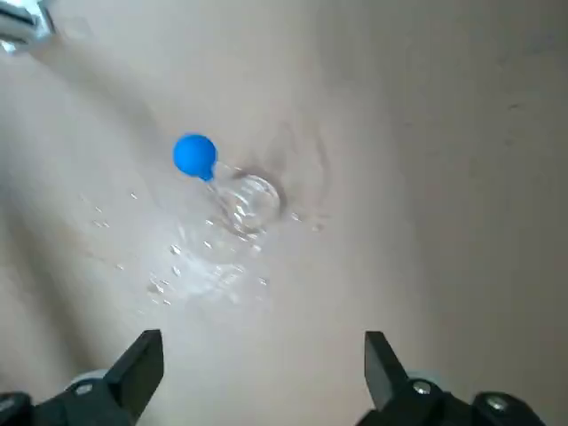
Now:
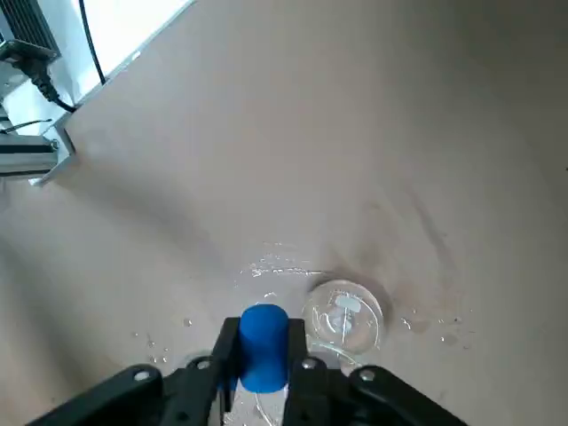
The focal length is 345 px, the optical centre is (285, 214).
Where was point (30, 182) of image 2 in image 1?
[5, 47]
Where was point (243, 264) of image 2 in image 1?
hidden
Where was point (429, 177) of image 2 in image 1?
[327, 112]
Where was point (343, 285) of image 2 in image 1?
[256, 180]
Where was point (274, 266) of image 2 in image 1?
hidden
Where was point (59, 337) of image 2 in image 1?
[11, 195]
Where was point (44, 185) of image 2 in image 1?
[21, 55]
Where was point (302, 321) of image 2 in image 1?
on the gripper
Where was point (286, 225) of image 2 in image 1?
[223, 129]
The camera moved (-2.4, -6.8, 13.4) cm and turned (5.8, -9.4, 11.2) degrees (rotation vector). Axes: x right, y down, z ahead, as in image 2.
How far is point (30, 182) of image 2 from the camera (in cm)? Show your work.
Match in image 1: (5, 47)
Lens distortion: small
Corrected for the turn = (5, 47) rotated by (-5.8, 9.4, -11.2) degrees = (76, 147)
Shift in x = 76 - 30 = 46 px
Pixels from centre = 76 - 285 = -209 px
Depth = (focal length · move right - pixels from centre · move ahead) / shift = (345 · (-2.4) - (-209) · 13.4) / 46 = (-828 - (-2800.6)) / 46 = 1972.6 / 46 = 42.9 cm
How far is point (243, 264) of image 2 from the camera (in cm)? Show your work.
Match in image 1: hidden, so can't triangulate
Depth by eye ≈ 37.0 cm
